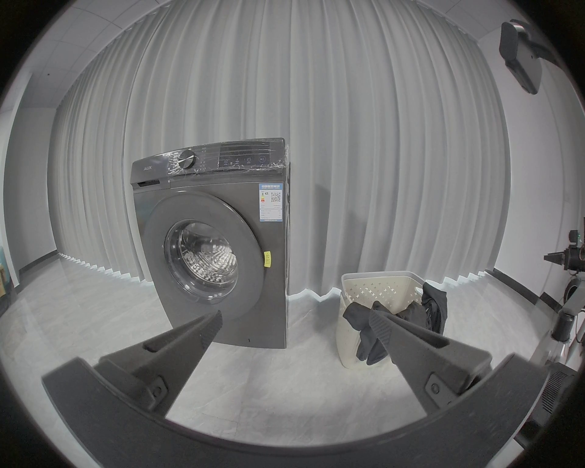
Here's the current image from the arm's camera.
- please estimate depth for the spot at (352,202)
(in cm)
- 88.9 cm
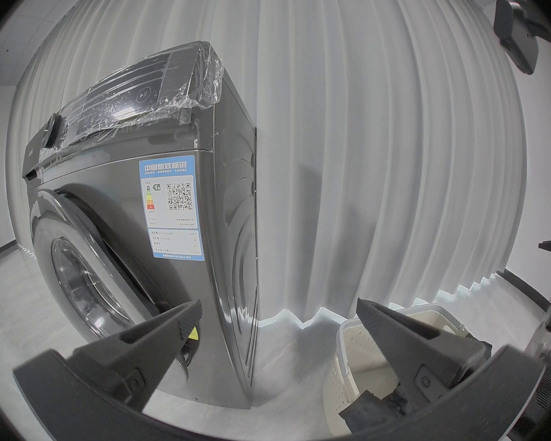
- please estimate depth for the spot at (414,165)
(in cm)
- 51.8 cm
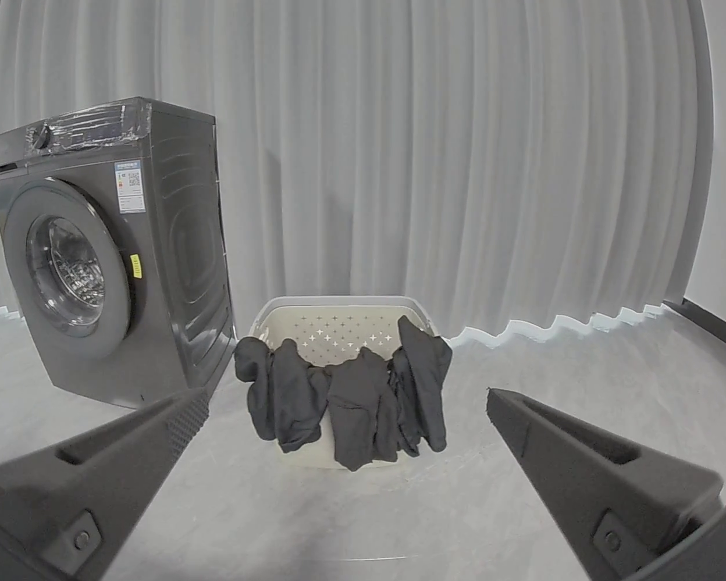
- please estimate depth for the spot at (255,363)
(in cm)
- 52.1 cm
